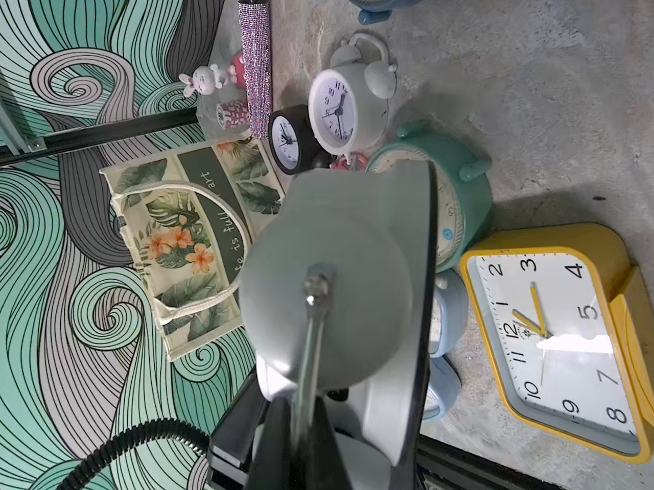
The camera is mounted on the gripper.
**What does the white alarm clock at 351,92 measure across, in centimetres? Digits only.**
8.7

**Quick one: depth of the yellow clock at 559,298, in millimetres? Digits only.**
250

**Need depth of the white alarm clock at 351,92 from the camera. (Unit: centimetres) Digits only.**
34.5

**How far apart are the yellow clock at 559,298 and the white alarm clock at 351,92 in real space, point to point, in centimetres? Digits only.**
23.8

